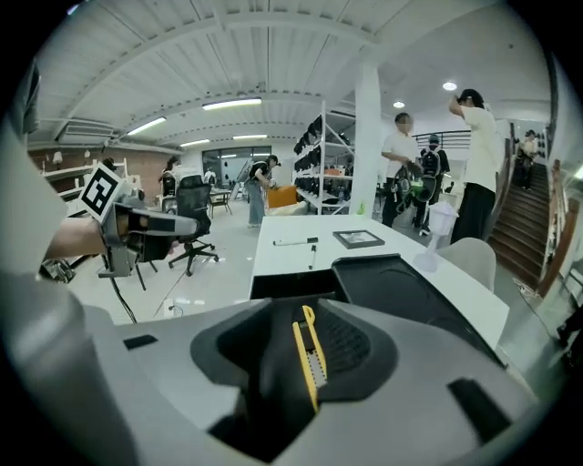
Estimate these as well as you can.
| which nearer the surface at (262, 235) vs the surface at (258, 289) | the surface at (258, 289) |
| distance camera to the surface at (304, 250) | 39.9 centimeters |
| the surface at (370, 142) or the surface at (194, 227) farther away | the surface at (370, 142) |
